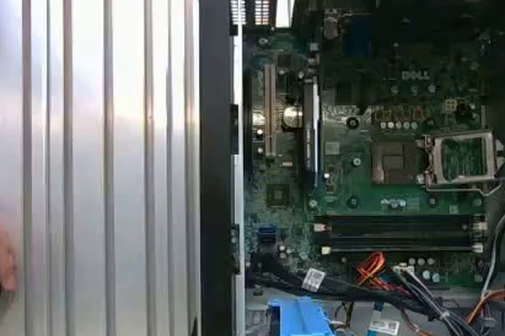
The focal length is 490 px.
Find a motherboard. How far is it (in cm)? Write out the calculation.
Location: (369, 150)
Edge pixels: (359, 262), (374, 56)
Size in the image = √((374 − 359)² + (262 − 56)²) = 207 px
Real size ≈ 19.8 cm
Depth = focal length × real size ÷ size in the image = 490 × 19.8 ÷ 207 = 46.9 cm
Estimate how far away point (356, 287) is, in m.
0.389
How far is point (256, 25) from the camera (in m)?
0.453
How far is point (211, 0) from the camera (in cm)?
30.4
